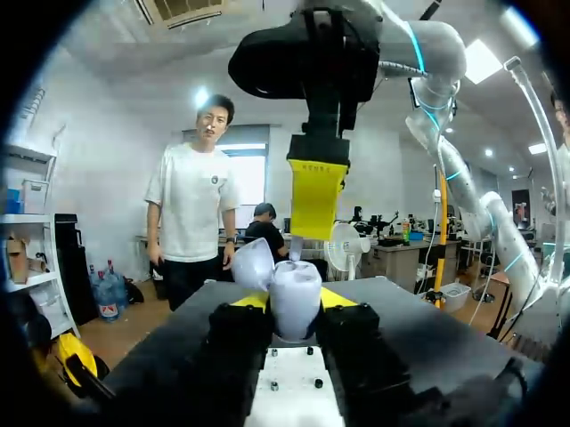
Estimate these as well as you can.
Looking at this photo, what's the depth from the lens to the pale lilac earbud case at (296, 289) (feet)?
about 0.3 feet
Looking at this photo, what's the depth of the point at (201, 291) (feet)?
about 1.7 feet
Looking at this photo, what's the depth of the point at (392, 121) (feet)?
about 8.7 feet
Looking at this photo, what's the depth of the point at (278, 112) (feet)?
about 8.4 feet
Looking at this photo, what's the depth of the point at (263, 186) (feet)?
about 9.6 feet
